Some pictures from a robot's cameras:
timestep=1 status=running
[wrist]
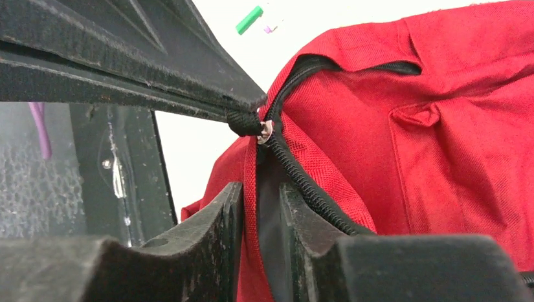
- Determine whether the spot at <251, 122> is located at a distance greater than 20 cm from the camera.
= No.
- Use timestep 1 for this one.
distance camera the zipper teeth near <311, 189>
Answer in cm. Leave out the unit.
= 11.3
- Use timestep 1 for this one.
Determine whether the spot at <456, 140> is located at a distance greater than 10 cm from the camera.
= Yes.
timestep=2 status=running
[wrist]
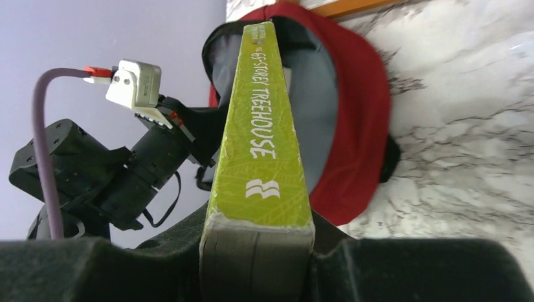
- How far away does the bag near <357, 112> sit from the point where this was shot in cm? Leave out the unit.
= 29.4
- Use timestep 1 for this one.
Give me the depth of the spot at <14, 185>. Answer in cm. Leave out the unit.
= 41.3
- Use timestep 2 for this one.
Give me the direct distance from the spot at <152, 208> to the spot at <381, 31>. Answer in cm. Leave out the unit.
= 68.6
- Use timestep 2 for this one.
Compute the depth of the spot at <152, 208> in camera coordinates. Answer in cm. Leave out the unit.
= 76.0
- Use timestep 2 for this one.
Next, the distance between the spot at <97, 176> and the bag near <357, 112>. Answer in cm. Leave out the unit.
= 26.9
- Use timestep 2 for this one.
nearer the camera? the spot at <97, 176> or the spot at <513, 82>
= spot at <513, 82>
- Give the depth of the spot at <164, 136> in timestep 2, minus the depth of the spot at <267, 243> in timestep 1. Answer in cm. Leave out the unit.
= 19.0
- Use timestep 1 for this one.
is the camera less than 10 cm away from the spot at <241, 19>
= No.
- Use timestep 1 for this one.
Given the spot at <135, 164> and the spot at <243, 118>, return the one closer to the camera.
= spot at <243, 118>
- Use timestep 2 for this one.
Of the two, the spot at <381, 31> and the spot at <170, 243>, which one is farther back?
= spot at <381, 31>
